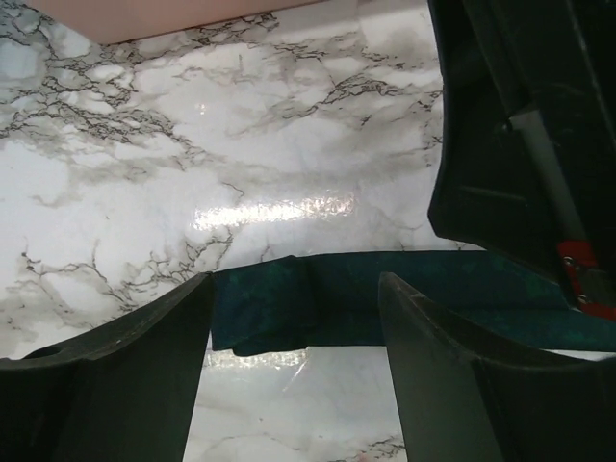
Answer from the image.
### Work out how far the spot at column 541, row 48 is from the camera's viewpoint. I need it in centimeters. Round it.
In this image, the depth of the spot at column 541, row 48 is roughly 6 centimeters.

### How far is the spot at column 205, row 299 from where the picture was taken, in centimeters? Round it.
The spot at column 205, row 299 has a depth from the camera of 14 centimeters.

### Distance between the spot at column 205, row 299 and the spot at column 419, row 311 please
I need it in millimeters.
As the crow flies, the spot at column 205, row 299 to the spot at column 419, row 311 is 75 millimeters.

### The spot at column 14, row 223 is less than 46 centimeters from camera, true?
yes

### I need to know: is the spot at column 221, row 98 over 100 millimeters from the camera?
yes

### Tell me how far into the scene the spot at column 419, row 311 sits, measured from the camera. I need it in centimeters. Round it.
In this image, the depth of the spot at column 419, row 311 is roughly 10 centimeters.

